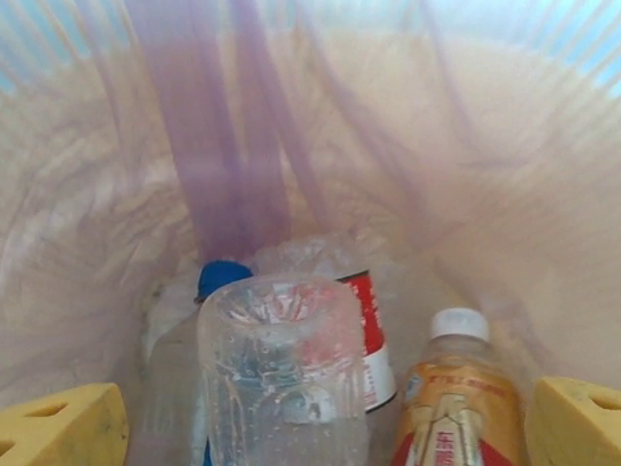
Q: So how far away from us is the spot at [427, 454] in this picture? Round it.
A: It's about 9 in away.
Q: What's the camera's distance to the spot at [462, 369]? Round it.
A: Approximately 10 in.
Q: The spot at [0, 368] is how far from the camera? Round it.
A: It's 7 in away.
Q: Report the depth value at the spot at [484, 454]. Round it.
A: Depth: 8 in.
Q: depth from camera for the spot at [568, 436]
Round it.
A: Estimated at 3 in.
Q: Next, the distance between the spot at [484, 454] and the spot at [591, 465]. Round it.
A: I get 6 in.
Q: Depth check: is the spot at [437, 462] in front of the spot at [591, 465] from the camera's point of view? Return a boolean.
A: false
